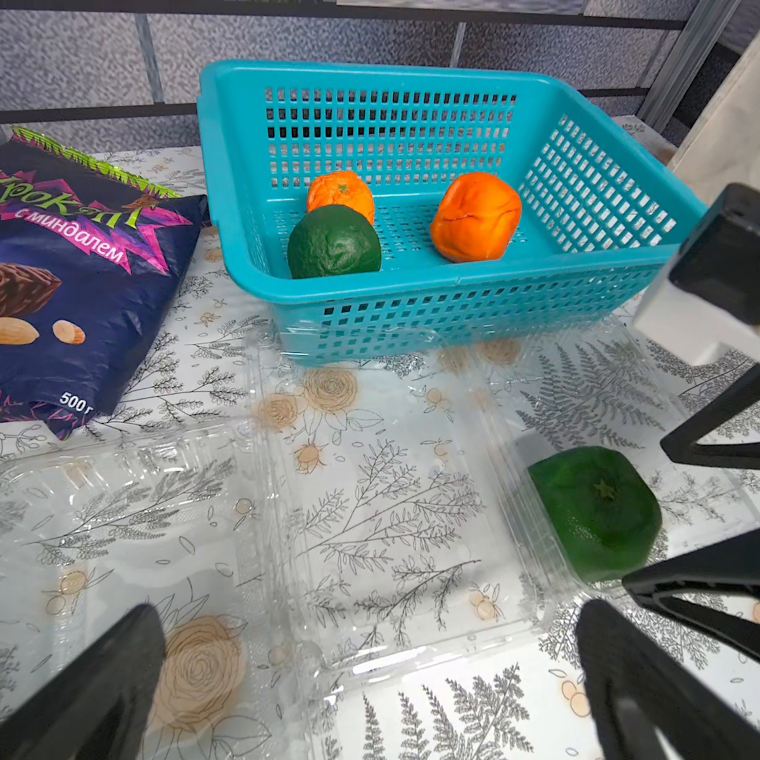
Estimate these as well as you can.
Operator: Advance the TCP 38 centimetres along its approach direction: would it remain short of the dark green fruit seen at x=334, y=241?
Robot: no
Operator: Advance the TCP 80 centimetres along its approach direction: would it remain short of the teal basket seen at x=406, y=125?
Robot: no
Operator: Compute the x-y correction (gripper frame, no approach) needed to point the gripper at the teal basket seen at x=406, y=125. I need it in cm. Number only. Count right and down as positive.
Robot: (4.0, -10.5)
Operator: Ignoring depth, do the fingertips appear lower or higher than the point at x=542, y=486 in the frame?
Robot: lower
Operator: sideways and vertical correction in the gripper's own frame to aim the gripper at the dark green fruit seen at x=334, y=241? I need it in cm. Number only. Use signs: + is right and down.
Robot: (-2.0, -3.4)
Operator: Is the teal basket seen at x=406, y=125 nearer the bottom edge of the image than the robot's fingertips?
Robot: no
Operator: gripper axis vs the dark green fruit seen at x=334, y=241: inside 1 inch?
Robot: no
